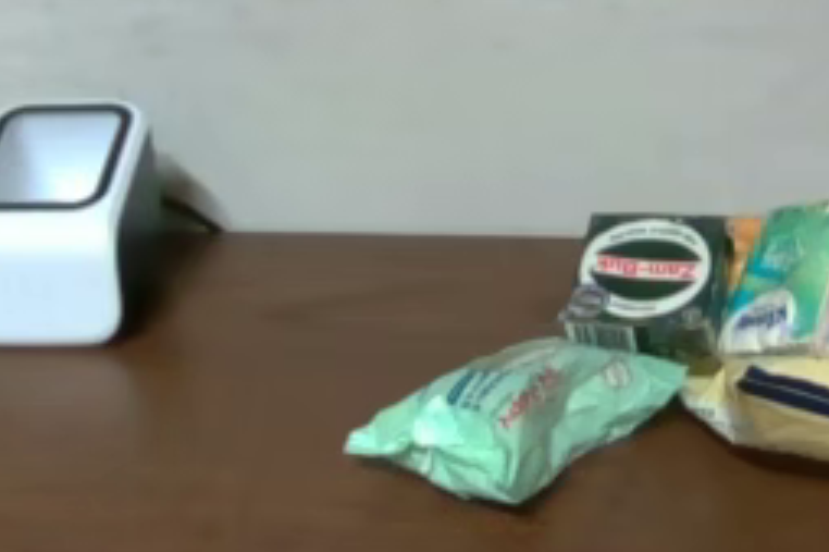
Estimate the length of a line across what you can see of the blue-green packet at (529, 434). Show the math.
Actual span ~ 5.6 cm
Endpoints: (485, 356), (554, 478)
Apparent span = sqrt((554 - 485)**2 + (478 - 356)**2) = 140 px
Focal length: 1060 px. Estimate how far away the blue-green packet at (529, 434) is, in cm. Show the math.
Depth = focal length * actual span / apparent span = 1060 * 5.6 / 140 = 42.4 cm
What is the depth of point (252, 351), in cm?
50.6
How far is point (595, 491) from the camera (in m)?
0.404
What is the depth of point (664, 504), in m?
0.397
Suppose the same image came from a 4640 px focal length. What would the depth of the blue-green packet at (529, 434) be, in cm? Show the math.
Depth = focal length * actual span / apparent span = 4640 * 5.6 / 140 = 185.6 cm
